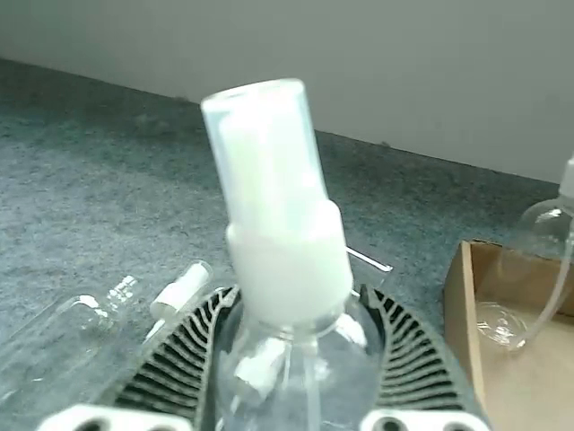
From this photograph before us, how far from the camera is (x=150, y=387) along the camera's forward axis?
8.6 cm

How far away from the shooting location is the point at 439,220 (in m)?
0.357

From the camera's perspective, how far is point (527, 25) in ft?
1.173

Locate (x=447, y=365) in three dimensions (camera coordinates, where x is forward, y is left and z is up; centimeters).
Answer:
(8.9, -3.3, -3.3)

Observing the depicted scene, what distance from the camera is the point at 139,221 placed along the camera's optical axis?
12.34 inches

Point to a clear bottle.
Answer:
[287,358]

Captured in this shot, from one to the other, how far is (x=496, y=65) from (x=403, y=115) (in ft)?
0.317

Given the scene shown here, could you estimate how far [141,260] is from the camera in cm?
28.0

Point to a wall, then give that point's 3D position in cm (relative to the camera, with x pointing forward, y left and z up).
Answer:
(404,72), at (41.0, -10.9, 14.5)

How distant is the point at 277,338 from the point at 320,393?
17 millimetres

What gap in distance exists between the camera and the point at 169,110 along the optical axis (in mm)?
470

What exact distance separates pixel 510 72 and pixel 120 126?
39.3cm

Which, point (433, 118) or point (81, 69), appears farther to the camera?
point (81, 69)

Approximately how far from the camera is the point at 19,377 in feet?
0.674

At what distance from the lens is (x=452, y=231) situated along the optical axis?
347mm

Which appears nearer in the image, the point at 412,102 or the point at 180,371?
the point at 180,371

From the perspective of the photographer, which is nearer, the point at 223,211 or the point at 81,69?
the point at 223,211

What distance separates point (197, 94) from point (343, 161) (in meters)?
0.201

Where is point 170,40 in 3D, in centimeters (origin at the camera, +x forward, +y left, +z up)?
(46.0, 14.3, 19.8)
